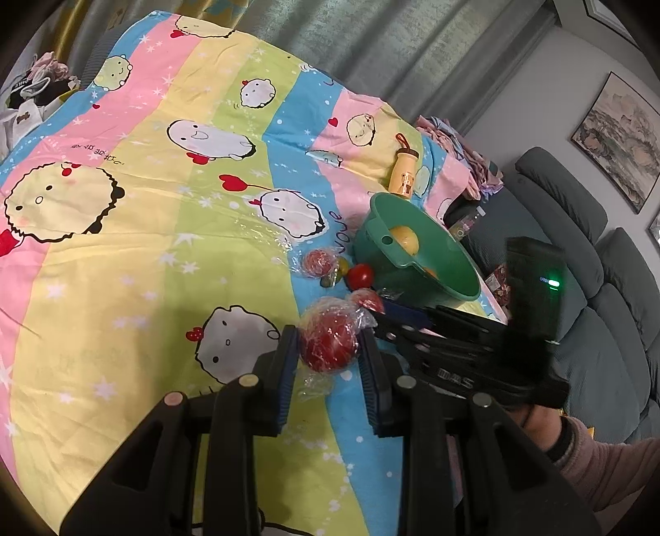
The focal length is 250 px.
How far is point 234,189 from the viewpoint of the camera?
0.976ft

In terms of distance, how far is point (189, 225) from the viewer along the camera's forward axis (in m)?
0.219

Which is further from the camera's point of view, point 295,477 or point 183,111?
point 183,111

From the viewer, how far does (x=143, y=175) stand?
21.8cm

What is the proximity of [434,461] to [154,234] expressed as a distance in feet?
0.807

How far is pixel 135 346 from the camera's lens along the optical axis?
0.125 meters

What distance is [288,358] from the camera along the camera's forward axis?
94mm

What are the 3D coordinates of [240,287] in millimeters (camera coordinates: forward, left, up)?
(210, 79, -16)

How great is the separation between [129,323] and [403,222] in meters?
0.403

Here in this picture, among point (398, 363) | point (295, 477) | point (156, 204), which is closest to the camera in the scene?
point (398, 363)

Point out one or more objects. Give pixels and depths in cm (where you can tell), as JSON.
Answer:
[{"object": "small yellow bottle", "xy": [405, 175], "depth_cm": 63.1}, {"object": "striped cartoon bedspread", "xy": [165, 248], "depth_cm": 18.7}, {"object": "grey sofa", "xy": [598, 289]}]

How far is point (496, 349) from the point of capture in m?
0.144

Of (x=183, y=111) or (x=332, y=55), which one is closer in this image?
(x=183, y=111)

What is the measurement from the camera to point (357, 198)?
480 mm

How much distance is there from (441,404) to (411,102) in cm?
137.3

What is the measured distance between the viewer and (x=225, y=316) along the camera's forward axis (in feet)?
0.601

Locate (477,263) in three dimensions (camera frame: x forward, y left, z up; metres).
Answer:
(0.861, -0.563, 0.022)

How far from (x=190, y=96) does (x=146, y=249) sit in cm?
40.1
